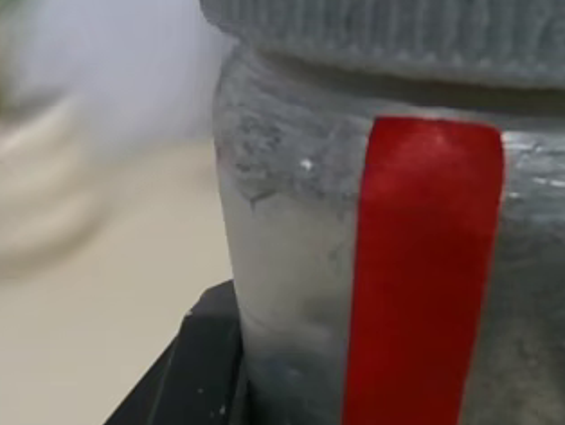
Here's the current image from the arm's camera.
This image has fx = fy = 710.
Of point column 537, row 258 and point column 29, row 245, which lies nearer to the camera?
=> point column 537, row 258
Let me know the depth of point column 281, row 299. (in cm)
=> 6.0
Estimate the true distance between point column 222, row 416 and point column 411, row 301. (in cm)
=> 2.1
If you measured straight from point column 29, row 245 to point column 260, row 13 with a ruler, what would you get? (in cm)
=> 36.9
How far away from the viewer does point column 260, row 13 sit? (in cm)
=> 5.9
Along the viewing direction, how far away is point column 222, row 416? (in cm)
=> 6.4
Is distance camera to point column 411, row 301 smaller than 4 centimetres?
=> No.
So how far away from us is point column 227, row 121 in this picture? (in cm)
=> 6.3
